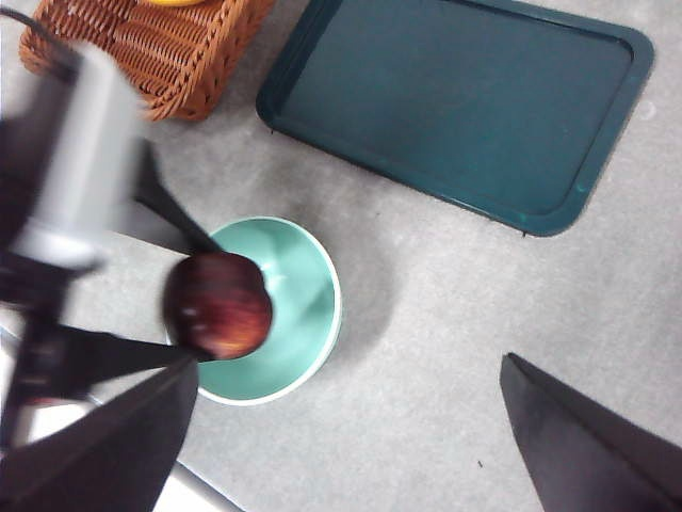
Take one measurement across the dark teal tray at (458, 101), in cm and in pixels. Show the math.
True size ≈ 27.3 cm
Opposite edges: (299, 19), (615, 145)
Size in pixels = √((615 - 299)² + (145 - 19)²) = 340 px
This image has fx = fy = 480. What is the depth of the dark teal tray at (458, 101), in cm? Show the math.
Depth = focal length × true size / size in pixels = 480 × 27.3 / 340 = 38.5 cm
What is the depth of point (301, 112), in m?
0.396
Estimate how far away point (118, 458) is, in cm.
8.8
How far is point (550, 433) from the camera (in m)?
0.097
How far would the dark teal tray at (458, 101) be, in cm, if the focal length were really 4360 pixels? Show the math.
Depth = focal length × true size / size in pixels = 4360 × 27.3 / 340 = 350.1 cm
